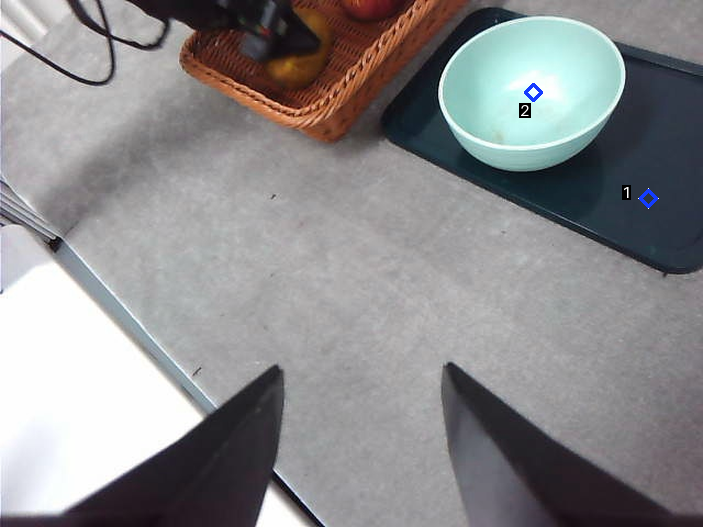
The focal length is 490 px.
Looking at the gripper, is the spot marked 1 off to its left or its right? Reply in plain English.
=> The answer is right.
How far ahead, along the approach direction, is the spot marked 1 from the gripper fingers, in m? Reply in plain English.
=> Estimated 0.226 meters.
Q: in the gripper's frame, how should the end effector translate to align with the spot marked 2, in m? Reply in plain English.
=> 0.137 meters to the right and 0.055 meters up to line up with the spot marked 2.
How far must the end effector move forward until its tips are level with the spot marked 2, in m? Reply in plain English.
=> About 0.312 meters, forward only.
